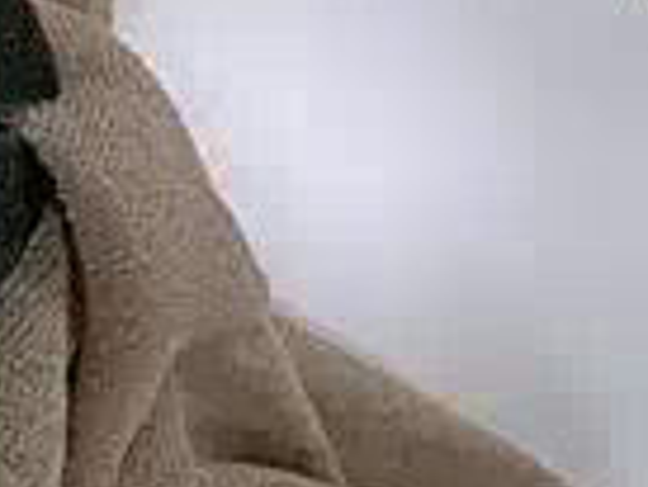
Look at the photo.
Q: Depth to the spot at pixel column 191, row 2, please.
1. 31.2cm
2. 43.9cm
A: 1
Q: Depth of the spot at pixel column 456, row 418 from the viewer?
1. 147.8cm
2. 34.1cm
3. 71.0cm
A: 2
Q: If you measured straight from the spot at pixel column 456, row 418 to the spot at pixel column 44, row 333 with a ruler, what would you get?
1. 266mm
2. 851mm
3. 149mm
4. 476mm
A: 3
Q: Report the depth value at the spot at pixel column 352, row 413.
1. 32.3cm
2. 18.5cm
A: 1
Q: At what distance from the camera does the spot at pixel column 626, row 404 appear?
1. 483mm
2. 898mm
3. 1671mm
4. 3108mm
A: 1
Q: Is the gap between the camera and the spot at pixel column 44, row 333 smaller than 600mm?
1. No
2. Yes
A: 2
